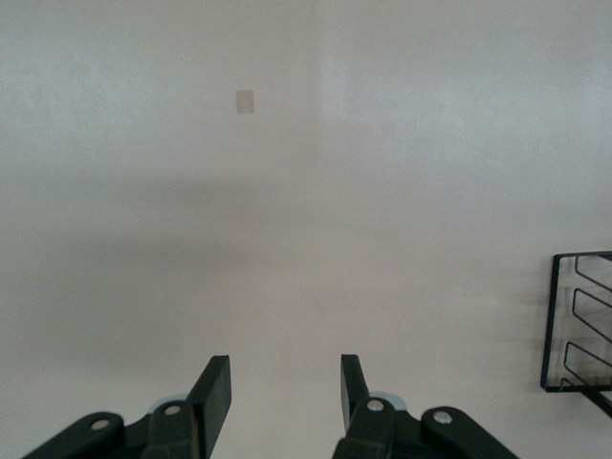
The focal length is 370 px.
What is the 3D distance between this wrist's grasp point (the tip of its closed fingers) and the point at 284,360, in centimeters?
45.0

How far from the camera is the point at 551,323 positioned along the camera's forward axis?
22.18 inches

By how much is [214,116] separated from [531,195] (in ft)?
1.494

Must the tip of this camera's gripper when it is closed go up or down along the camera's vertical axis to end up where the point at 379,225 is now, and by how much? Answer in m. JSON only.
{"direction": "up", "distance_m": 0.074}

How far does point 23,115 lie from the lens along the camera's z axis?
0.510 meters

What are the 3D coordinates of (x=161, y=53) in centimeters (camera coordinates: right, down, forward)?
(-19.6, -23.9, 48.7)

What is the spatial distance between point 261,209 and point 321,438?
403 millimetres

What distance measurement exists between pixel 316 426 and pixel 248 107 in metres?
0.519

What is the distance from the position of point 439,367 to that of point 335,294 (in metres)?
0.210

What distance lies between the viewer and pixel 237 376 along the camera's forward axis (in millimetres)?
599

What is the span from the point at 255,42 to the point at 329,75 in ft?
0.343

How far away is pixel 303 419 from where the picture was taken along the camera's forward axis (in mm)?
616

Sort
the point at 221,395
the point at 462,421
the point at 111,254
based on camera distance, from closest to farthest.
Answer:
the point at 462,421
the point at 221,395
the point at 111,254

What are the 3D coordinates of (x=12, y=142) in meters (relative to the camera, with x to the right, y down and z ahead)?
(-0.418, -0.129, 0.519)

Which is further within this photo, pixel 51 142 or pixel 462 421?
pixel 51 142

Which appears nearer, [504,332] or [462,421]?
[462,421]

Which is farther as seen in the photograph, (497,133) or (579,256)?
(579,256)

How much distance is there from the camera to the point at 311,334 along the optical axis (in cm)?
57.9

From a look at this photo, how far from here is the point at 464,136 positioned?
50.3 centimetres

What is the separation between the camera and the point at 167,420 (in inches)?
4.31

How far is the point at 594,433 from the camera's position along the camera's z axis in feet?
1.998

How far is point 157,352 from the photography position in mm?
593

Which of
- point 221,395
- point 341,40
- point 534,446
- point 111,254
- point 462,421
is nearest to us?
point 462,421

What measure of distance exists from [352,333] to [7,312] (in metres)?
0.546

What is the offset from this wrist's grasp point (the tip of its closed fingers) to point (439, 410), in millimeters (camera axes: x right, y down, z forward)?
(49, -10, -56)

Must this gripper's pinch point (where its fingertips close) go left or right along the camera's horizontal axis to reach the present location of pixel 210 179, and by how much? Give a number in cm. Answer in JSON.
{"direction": "left", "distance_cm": 12.9}

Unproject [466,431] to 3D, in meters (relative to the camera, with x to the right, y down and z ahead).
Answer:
(0.043, 0.054, 0.100)
